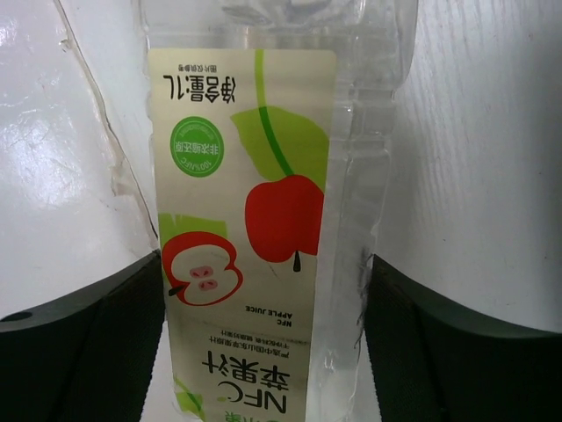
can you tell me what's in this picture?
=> a clear plastic apple juice bottle with an upside-down label sits between two black gripper fingers over a white surface.
How far does the camera sit from the red-green apple label @ (250, 229)? In centimeters, please. A rough figure will do. Tell me briefly.
=> Somewhere near 11 cm.
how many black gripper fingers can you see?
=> two
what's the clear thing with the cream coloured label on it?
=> a plastic juice bottle
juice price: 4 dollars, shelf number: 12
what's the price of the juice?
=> the juice costs 4 dollars.
